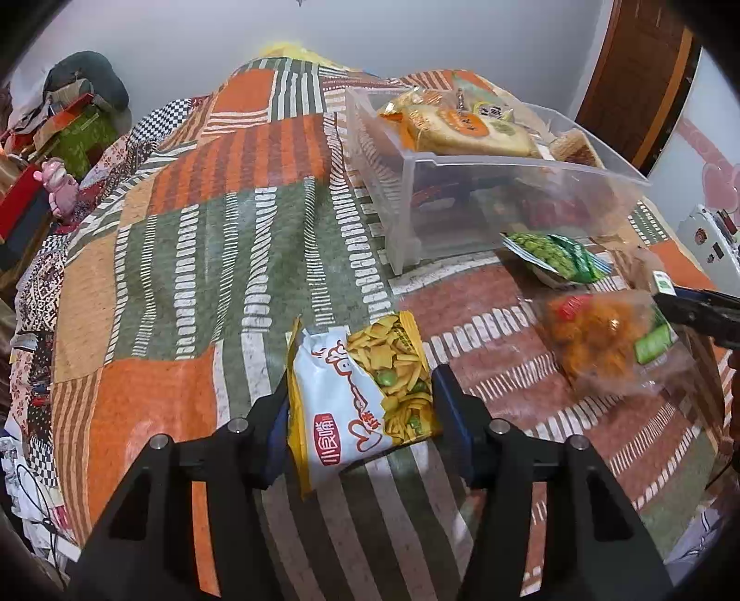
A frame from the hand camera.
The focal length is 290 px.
the spot at x=609, y=337 distance from lens (cm)	10.1
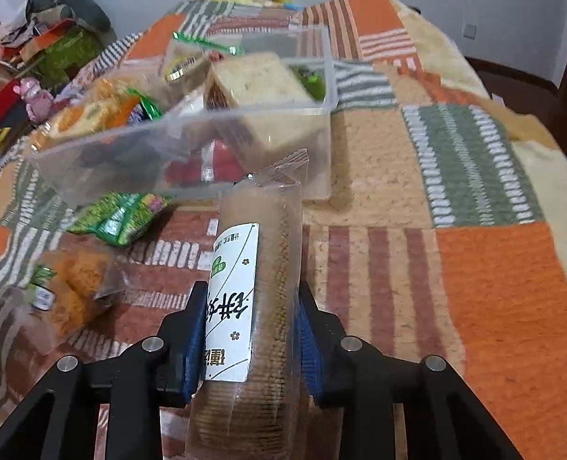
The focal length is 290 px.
the spot at x=194, y=311 distance from lens (cm)	9.3
